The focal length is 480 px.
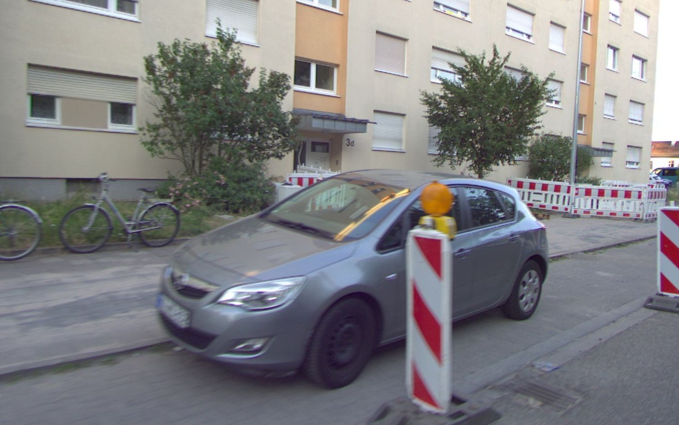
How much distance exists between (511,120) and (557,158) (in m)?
7.00

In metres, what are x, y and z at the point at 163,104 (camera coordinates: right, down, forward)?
(-4.51, -2.65, 12.10)

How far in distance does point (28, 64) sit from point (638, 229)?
15.9 metres

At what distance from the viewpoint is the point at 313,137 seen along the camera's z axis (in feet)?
54.5

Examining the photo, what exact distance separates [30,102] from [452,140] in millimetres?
11936

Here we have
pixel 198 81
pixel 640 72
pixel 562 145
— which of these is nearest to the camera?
pixel 198 81

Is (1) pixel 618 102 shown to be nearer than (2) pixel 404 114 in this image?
No

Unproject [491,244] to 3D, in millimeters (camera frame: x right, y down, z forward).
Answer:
(1432, 290, 4666)

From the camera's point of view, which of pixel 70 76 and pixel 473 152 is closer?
pixel 70 76

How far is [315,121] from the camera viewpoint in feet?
47.2

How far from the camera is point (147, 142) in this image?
35.9 feet

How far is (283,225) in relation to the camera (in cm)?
403

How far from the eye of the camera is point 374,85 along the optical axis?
56.4ft

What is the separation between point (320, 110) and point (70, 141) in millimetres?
7795

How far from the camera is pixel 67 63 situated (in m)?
11.1

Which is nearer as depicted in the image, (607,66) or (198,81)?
(198,81)

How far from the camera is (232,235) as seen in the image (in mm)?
3965

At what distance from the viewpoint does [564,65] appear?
83.1ft

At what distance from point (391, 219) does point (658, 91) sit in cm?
3648

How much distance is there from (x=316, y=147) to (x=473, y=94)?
553 centimetres

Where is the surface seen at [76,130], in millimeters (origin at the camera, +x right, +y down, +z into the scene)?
(-6354, -1904, 11390)

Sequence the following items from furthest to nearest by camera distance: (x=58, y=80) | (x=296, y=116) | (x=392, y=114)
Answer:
(x=392, y=114) > (x=296, y=116) > (x=58, y=80)

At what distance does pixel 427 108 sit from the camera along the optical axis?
19.0 m
